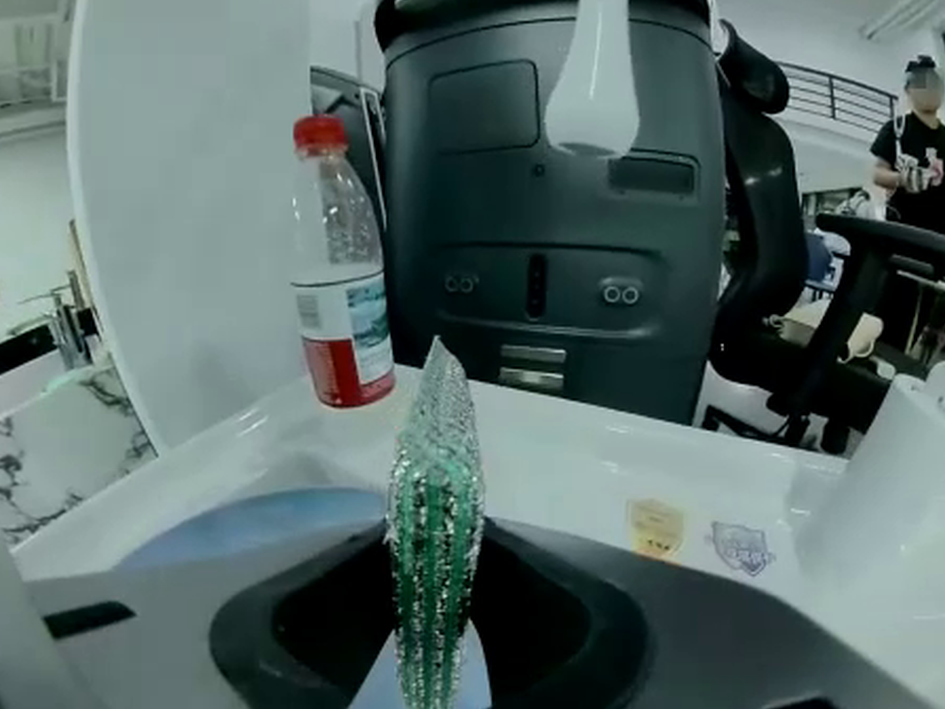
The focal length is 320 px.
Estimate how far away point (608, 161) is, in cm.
33.7
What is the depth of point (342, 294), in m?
0.191
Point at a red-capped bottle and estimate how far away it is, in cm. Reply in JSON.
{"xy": [336, 271], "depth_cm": 18.6}
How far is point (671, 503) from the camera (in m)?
0.158
